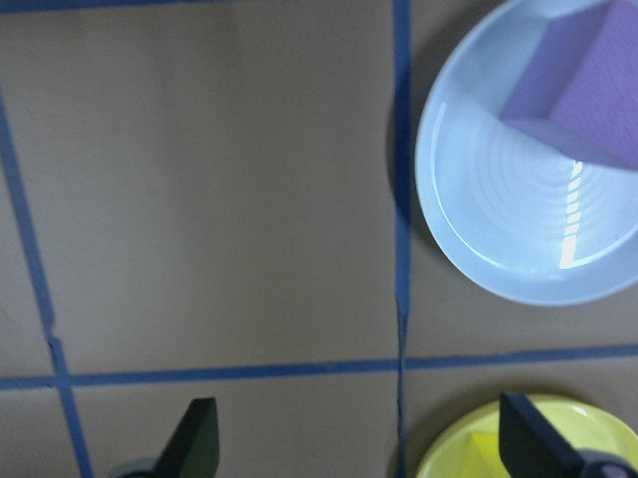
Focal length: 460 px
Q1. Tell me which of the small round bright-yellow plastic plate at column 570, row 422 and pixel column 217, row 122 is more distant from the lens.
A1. small round bright-yellow plastic plate at column 570, row 422

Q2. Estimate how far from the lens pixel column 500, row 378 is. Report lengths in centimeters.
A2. 33.7

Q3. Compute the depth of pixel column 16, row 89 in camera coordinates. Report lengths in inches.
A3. 10.6

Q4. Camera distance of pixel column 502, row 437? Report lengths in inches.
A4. 5.6

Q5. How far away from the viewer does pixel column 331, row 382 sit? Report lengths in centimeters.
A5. 33.4

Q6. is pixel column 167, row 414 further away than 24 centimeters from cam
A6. yes

